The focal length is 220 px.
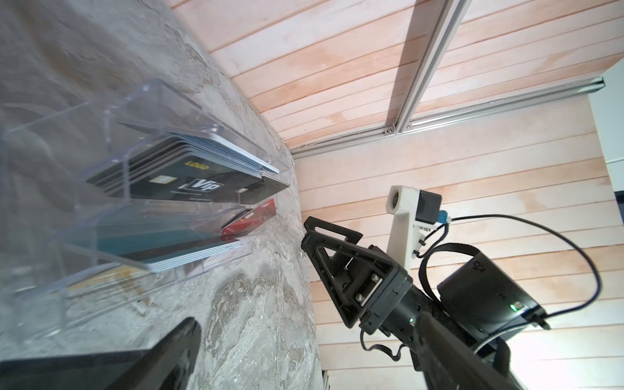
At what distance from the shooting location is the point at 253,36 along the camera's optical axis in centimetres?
35.8

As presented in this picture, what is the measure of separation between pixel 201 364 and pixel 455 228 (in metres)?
0.788

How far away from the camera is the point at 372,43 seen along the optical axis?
424mm

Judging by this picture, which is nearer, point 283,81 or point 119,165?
point 119,165

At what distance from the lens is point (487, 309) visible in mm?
203

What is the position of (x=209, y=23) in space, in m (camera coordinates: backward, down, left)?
(-0.323, -0.245, 0.140)

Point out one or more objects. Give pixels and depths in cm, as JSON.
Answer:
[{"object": "black Vip card", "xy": [202, 185], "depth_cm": 14.8}]

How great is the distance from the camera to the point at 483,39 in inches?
17.97

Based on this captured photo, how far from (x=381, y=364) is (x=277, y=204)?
631 mm

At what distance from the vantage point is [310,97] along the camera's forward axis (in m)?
0.546

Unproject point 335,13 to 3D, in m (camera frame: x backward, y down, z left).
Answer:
(-0.350, -0.280, -0.049)

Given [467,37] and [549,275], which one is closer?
[467,37]

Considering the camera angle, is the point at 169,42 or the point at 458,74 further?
the point at 458,74

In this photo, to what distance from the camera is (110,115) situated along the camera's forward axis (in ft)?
0.556

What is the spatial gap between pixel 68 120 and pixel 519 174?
1.006 metres

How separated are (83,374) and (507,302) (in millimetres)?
319

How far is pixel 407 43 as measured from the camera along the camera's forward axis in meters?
0.437

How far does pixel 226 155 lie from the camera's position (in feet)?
0.406
